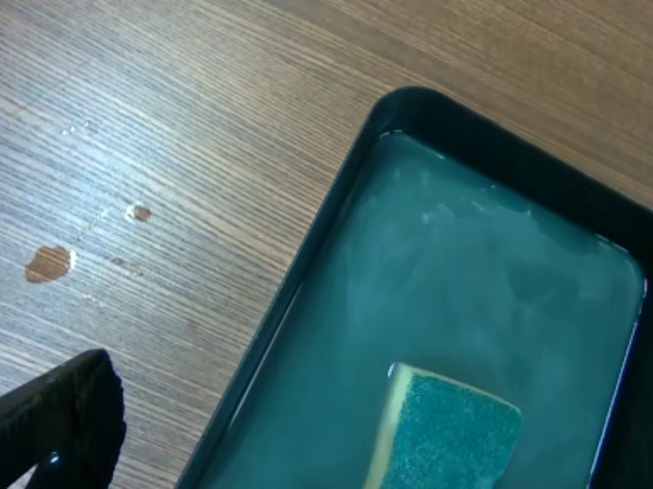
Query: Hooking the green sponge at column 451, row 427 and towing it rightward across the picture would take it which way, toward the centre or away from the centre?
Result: away from the centre
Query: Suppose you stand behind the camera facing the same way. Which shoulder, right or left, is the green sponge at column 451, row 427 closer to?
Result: right
